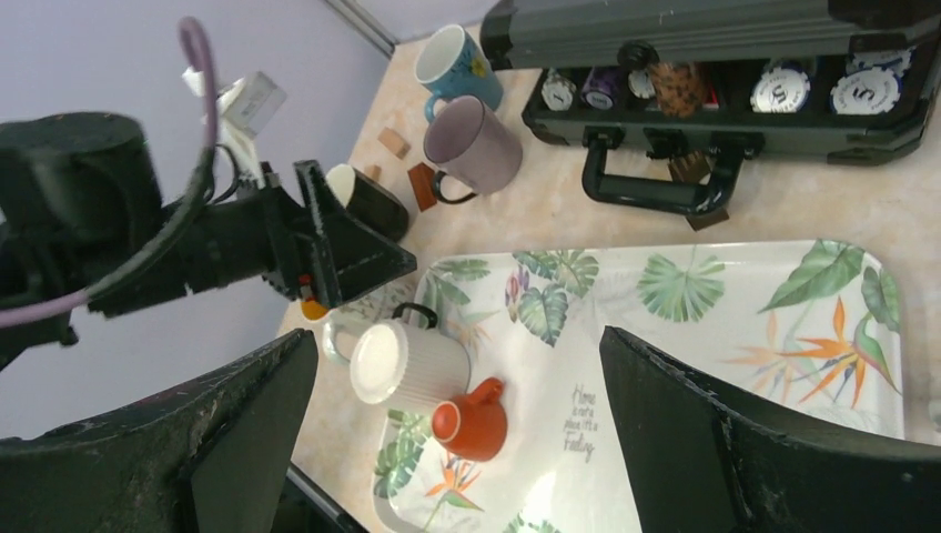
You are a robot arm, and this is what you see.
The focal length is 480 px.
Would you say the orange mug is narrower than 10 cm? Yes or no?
yes

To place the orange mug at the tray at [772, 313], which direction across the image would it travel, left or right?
right

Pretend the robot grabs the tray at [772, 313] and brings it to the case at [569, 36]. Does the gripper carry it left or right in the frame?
left

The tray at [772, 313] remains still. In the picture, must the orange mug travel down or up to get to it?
up

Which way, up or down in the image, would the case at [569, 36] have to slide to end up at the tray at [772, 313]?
down

